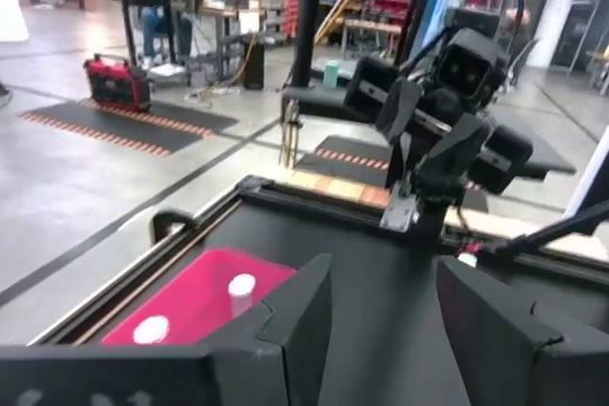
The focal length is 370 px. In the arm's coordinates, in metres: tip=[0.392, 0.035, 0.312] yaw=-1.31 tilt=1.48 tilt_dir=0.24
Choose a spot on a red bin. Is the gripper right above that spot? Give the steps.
Red bin: pixel (205, 298)
Where the gripper would land: below the picture
Error right in the picture ~ -0.165 m
Error up in the picture ~ 0.290 m
Picture right, in the arm's axes = (cos(yaw), sin(yaw)) = (cos(-1.31), sin(-1.31)) = (0.258, -0.966)
Picture up, in the arm's axes = (-sin(yaw), cos(yaw)) = (0.966, 0.258)
Move = error right * picture right + error up * picture up = -0.165 * (0.258, -0.966) + 0.290 * (0.966, 0.258) = (0.238, 0.234) m
Goal = tip + move = (0.392, 0.035) + (0.238, 0.234) = (0.630, 0.269) m
Distance to move = sqrt(0.238**2 + 0.234**2) = 0.334 m
Lined up (within 0.02 m)? 0.334 >= 0.02, so no
